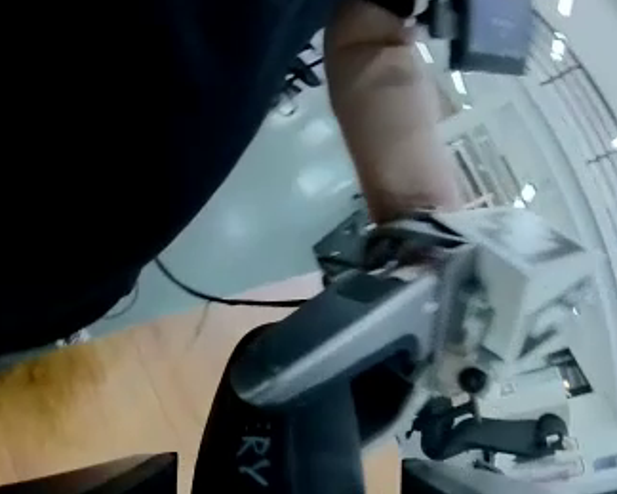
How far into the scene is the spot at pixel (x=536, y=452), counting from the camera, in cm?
103.1 centimeters
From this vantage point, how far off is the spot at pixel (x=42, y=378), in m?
0.211 meters
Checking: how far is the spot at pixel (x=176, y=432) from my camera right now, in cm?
28.8 centimeters
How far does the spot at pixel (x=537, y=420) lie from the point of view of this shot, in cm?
122.3 centimeters
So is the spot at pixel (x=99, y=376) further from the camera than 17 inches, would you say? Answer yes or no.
No
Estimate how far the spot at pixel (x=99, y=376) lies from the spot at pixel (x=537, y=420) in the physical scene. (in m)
2.018 meters
